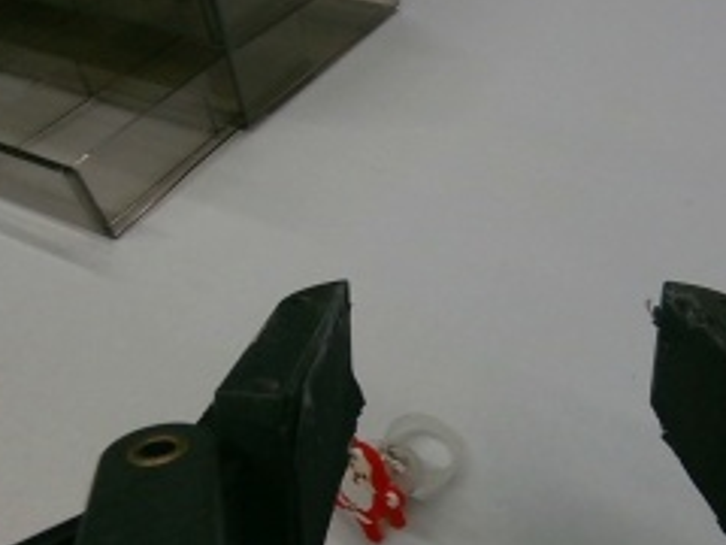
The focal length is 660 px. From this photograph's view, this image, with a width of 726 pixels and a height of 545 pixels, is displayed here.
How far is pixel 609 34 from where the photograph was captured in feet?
1.053

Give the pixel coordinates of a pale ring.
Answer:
[394,479]

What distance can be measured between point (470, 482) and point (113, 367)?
0.111 m

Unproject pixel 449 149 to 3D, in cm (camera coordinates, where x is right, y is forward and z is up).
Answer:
(3.5, 26.4, 4.9)

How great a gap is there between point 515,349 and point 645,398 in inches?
1.54

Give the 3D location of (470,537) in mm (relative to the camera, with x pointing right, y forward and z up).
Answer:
(26, 153, -63)

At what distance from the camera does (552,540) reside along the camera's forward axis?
0.149 metres

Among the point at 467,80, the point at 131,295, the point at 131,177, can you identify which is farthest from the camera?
the point at 467,80

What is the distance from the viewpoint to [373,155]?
267 mm

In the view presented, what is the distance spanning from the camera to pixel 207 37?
262mm

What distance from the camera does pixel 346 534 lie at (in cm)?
15.8

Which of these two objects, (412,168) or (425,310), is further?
(412,168)

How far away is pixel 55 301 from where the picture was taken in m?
0.227

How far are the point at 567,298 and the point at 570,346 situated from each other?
0.019 metres

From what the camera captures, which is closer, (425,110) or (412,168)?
(412,168)

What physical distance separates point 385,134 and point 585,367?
0.138 metres

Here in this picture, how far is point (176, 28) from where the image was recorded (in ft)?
0.879

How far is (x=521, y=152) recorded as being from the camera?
0.845 feet
